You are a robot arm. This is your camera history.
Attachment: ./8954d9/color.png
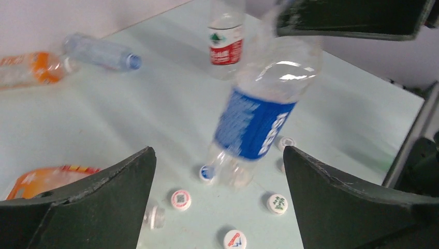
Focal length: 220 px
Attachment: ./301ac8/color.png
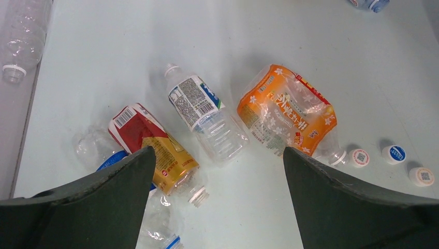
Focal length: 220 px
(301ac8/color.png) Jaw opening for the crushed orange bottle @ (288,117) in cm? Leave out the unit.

12.0

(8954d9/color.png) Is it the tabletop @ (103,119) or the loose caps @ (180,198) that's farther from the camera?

tabletop

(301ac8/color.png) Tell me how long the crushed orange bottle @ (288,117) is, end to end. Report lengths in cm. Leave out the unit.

18.4

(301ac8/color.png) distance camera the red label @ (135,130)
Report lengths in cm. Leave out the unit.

32.2

